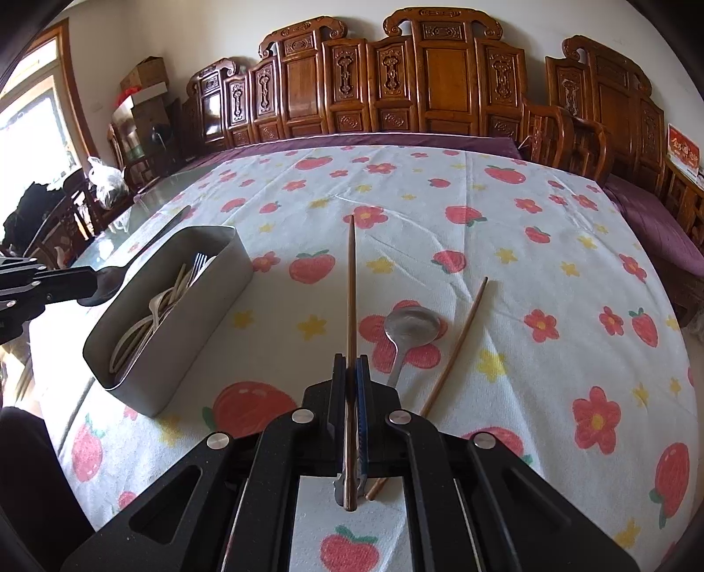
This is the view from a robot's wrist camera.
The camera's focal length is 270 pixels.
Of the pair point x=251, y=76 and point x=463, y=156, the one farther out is point x=251, y=76.
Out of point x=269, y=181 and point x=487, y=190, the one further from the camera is point x=269, y=181.
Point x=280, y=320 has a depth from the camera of 0.238 metres.
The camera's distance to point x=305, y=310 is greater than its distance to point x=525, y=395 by 0.085 metres.
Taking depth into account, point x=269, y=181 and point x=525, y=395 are 0.529 metres apart.
